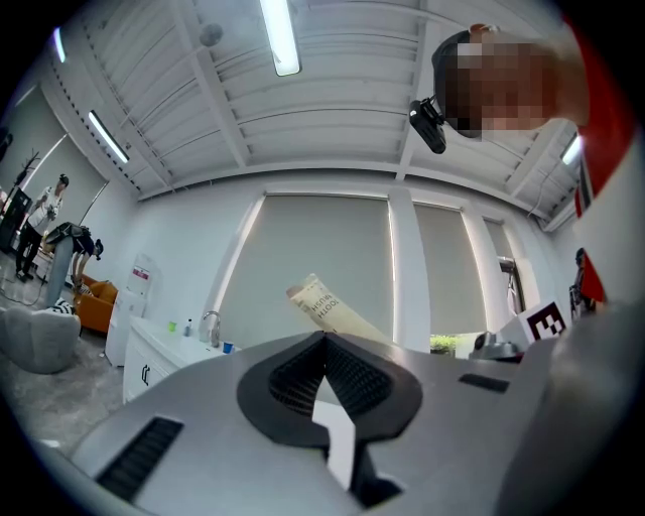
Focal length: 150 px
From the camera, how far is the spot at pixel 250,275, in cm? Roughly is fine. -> 138 cm from the camera.
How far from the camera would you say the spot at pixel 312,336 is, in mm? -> The spot at pixel 312,336 sits about 102 mm away.
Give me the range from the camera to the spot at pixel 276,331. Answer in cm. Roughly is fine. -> Approximately 114 cm.
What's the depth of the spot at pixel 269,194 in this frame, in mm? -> I'd say 1863 mm.
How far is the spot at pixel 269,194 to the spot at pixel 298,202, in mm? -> The distance is about 454 mm.
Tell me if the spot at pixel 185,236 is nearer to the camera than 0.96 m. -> No.
